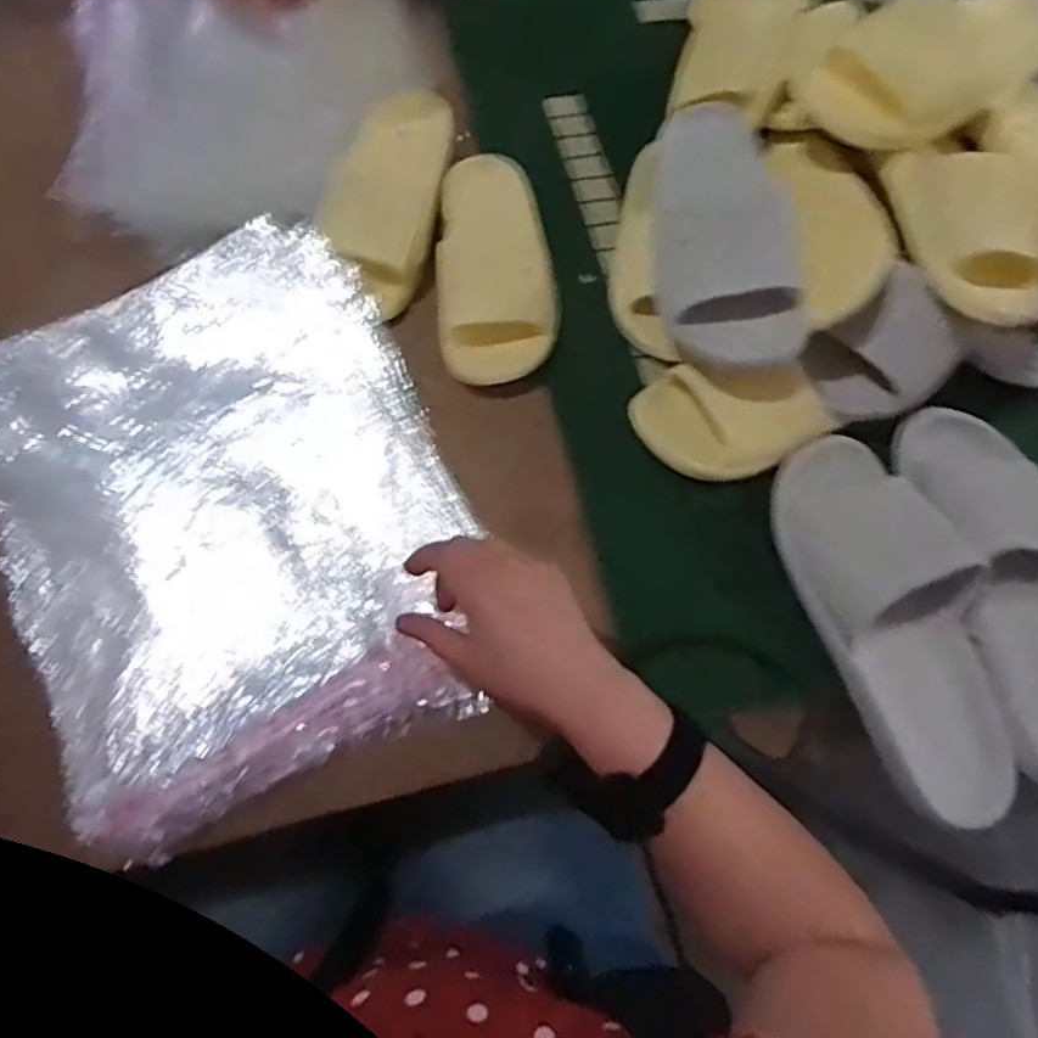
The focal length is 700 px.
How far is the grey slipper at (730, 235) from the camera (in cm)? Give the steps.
Edges: (702, 104), (739, 369)
Physical size across the line of sight ≈ 22.4 cm
Apparent size = sqrt((739 - 702)^2 + (369 - 104)^2) = 268 px
Distance = focal length * physical size / apparent size = 700 * 22.4 / 268 = 58.5 cm
